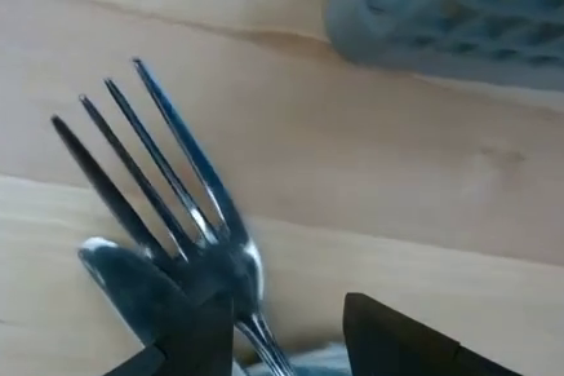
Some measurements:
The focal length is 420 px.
end effector centering move for the utensil handle at 252,324 (inches): 0.2 to the left, 0.3 down
tip-to-fork offset (inches): 0.6 to the left, 0.4 up, 0.4 forward
